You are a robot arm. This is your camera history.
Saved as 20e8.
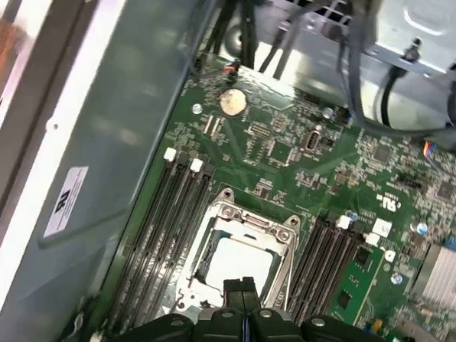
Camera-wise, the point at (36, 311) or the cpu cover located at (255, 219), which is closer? The point at (36, 311).
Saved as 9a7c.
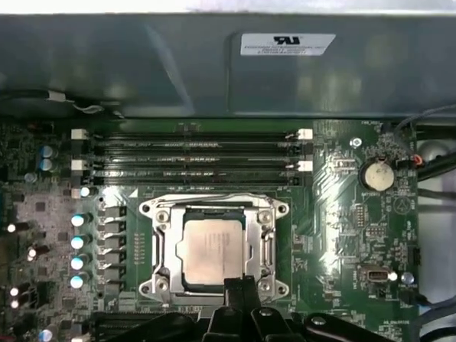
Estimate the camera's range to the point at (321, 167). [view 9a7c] About 8.4 inches.
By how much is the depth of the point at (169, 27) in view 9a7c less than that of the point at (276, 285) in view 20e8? 5.6 inches.
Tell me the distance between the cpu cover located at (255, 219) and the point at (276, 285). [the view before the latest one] About 2.1 inches.
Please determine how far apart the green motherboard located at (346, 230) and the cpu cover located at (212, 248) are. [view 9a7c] About 3.7 inches.
